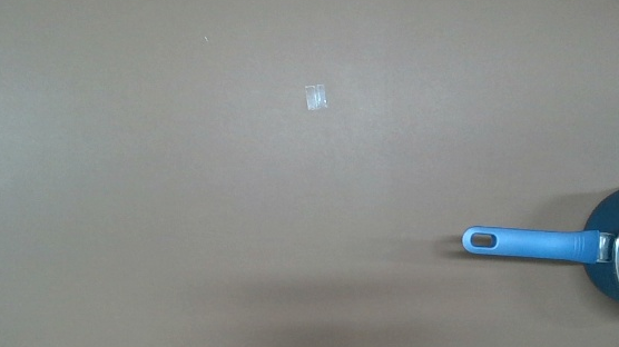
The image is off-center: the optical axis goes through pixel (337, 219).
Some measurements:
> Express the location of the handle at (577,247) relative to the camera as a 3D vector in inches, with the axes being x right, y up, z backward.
(10.3, -1.2, -18.5)
